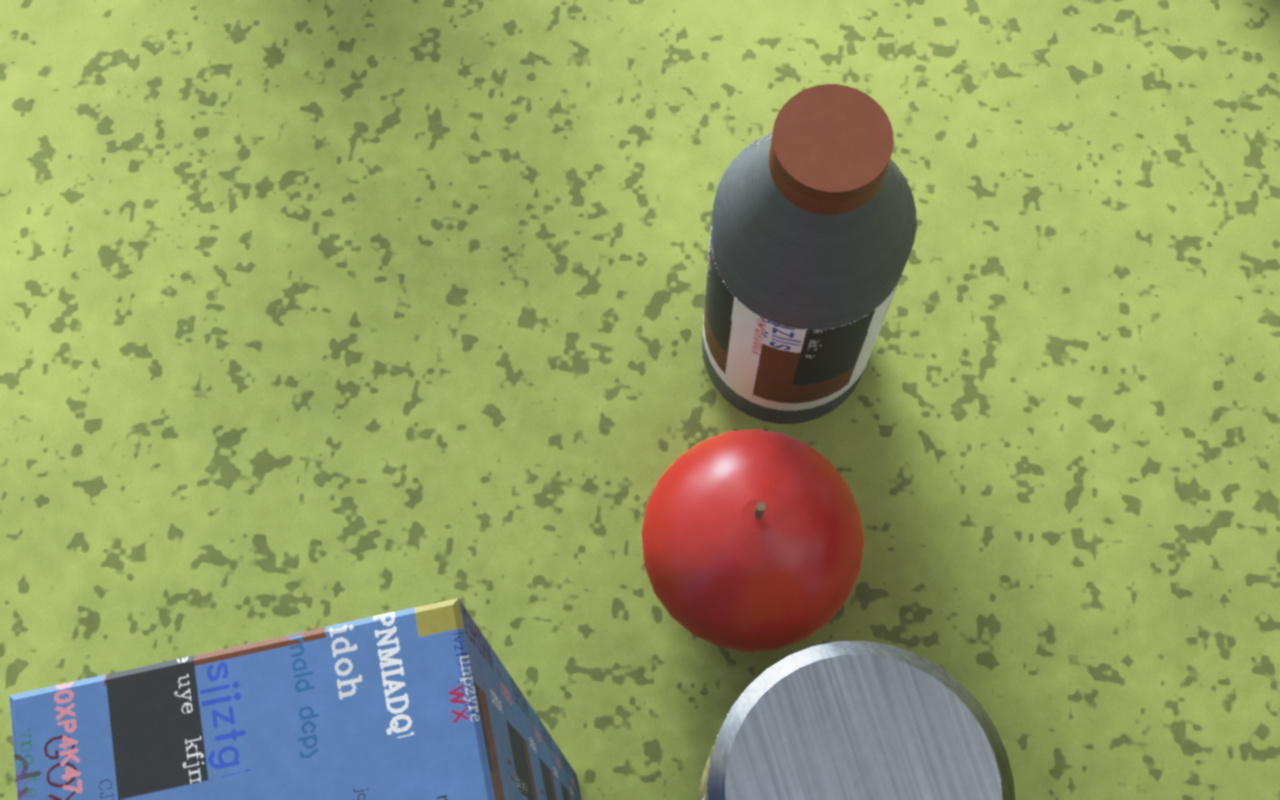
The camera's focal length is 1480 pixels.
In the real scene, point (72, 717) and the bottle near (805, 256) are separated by 0.248 m, point to point.
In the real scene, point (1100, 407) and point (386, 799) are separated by 0.373 m, point to point.
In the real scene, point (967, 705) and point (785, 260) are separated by 0.122 m, point to point.
